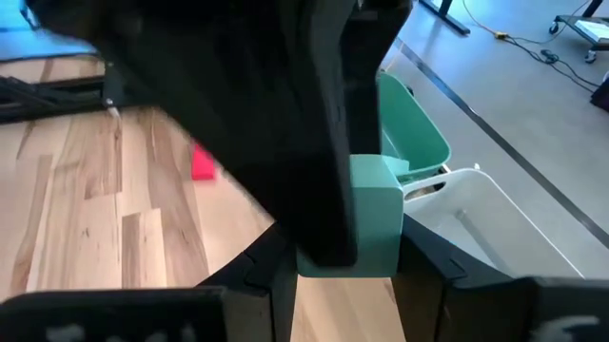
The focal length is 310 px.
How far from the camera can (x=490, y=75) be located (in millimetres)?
2371

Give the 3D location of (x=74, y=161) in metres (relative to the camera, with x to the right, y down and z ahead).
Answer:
(-0.326, -0.013, 0.423)

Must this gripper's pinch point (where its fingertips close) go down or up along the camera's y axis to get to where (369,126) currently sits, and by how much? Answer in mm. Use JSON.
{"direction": "up", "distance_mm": 38}

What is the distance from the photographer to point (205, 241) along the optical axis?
364 mm

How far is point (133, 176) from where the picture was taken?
416 millimetres

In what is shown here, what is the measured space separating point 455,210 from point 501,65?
266.8cm

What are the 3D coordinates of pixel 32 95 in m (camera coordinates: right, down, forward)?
(-0.408, -0.112, 0.449)

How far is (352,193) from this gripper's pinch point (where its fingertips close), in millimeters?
31

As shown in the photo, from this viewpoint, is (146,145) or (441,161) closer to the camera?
(441,161)

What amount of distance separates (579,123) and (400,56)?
1301 mm

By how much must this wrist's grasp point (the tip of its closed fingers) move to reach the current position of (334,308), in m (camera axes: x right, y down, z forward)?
(0.015, 0.128, 0.220)

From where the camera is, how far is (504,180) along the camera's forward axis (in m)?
1.651

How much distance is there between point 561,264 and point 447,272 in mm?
320

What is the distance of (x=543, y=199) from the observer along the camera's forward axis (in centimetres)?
157.6

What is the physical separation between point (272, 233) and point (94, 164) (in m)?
0.445

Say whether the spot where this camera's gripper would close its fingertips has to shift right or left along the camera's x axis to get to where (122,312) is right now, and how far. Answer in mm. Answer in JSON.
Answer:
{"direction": "left", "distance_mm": 32}

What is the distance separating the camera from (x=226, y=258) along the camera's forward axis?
35.4 cm

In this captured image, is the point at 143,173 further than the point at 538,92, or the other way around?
the point at 538,92

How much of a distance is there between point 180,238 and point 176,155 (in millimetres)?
138

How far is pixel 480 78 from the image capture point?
2.326m

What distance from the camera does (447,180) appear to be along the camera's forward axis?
365 millimetres

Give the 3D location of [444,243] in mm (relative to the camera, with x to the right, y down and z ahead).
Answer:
(34, 18, 78)

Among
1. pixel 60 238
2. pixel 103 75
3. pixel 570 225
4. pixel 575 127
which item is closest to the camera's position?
pixel 60 238

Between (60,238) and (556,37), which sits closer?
(60,238)

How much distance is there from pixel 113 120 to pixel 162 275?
28.8 cm

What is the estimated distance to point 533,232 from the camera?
0.314 metres

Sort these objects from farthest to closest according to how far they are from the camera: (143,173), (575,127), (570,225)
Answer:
(575,127), (570,225), (143,173)
